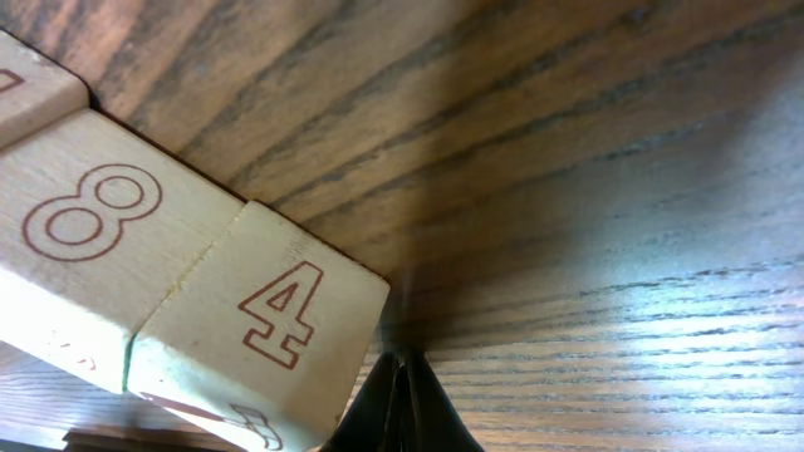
gripper line to the pale-wood block at (43, 93), vertical (wrist cam):
up by 6.4 cm
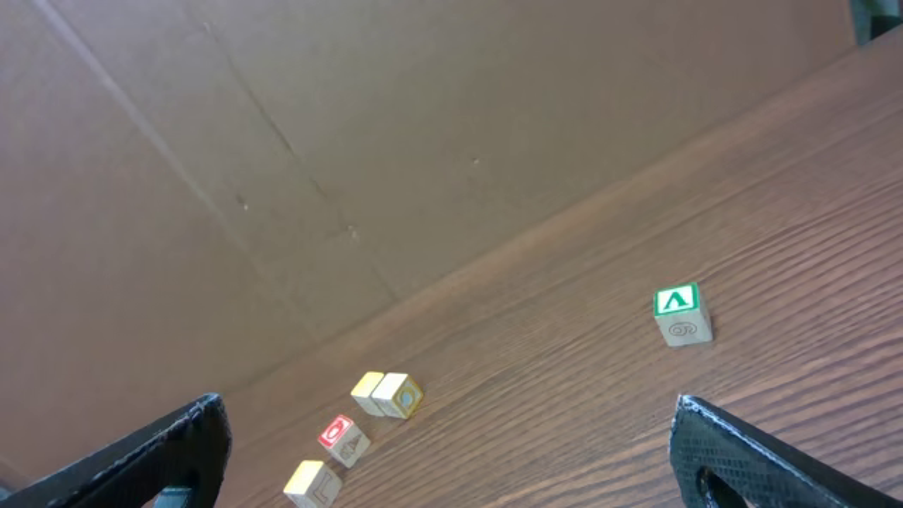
gripper line to the printed pale block at (343, 439), vertical (wrist cam):
down by 25.4 cm
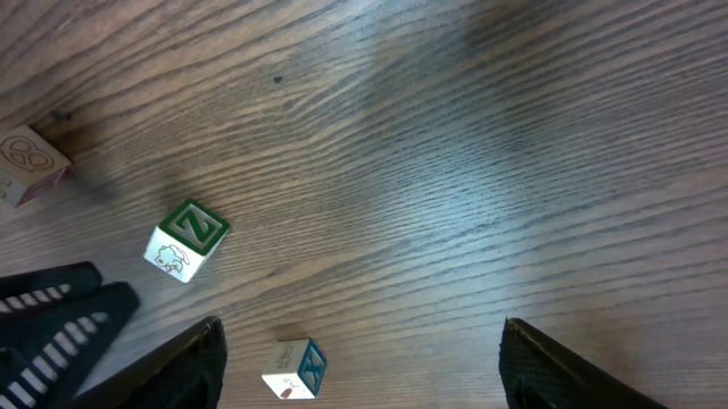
gripper line to the printed pale block at (34, 165), vertical (wrist cam):
up by 0.5 cm
